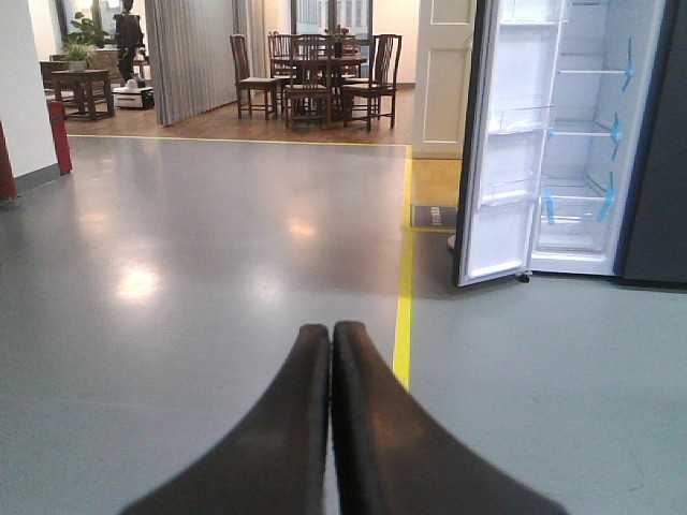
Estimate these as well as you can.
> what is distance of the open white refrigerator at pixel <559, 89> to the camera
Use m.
2.463 m
